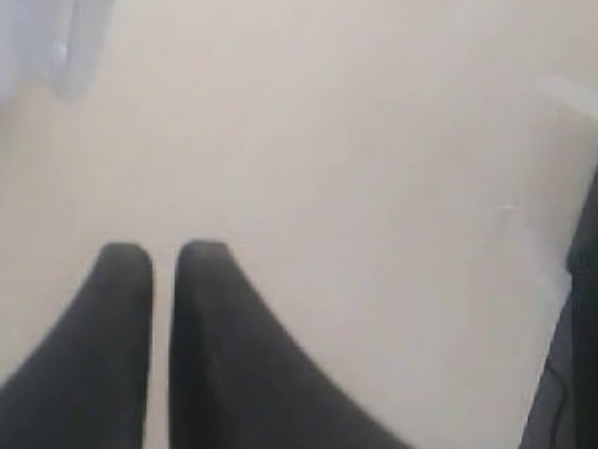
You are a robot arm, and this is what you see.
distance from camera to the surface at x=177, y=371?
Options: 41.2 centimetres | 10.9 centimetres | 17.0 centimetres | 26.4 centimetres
10.9 centimetres
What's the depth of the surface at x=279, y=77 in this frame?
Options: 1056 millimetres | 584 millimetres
584 millimetres
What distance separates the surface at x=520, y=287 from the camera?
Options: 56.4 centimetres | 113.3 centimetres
56.4 centimetres
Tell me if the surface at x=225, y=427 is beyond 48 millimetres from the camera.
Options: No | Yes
Yes
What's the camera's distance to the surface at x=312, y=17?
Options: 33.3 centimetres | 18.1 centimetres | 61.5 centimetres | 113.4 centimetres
61.5 centimetres
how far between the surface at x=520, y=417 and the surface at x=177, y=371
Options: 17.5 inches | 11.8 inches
17.5 inches
